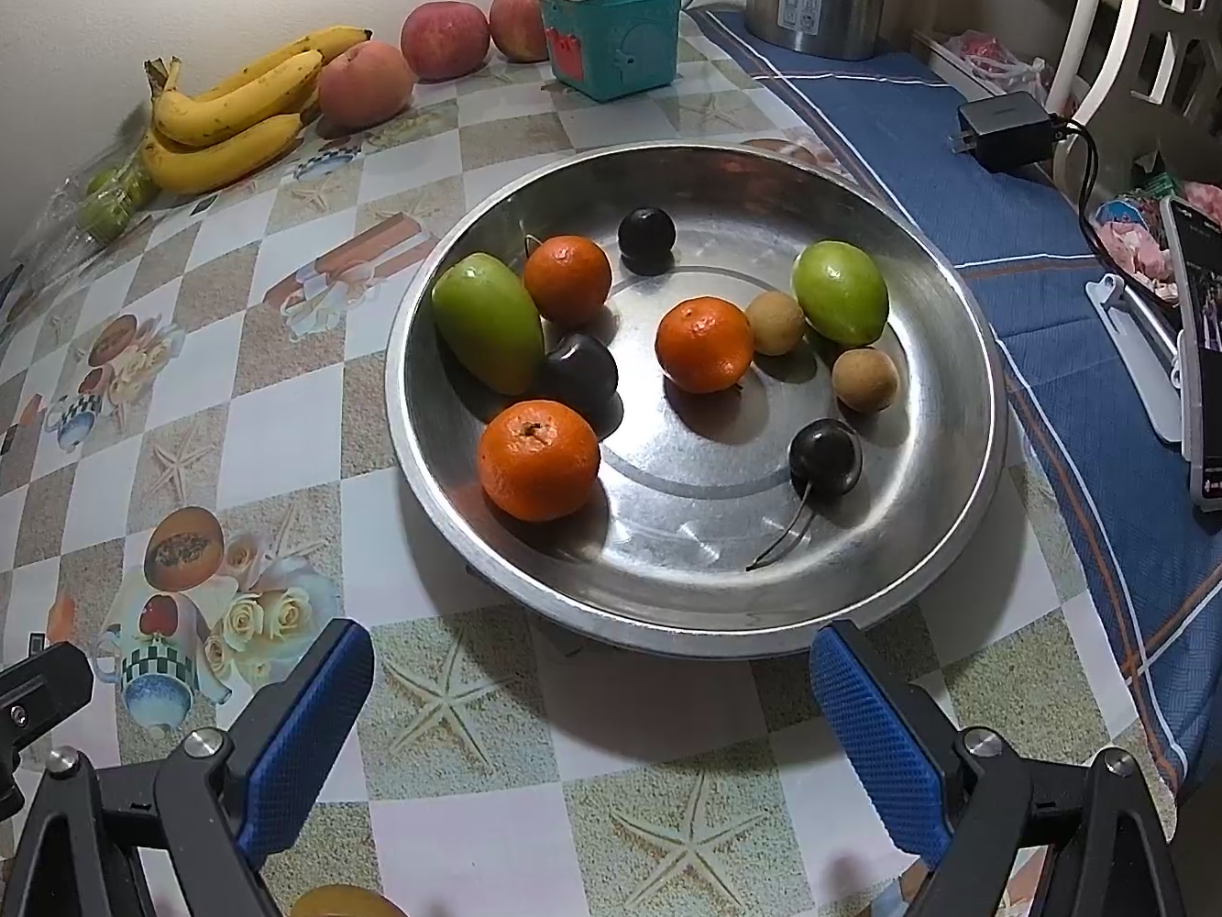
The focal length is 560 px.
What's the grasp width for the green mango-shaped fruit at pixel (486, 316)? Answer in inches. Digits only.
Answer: 1.4
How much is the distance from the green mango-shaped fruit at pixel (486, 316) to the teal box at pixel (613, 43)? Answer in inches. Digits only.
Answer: 9.5
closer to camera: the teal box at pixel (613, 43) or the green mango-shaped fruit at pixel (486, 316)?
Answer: green mango-shaped fruit
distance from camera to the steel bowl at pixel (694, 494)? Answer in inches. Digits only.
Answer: 7.8
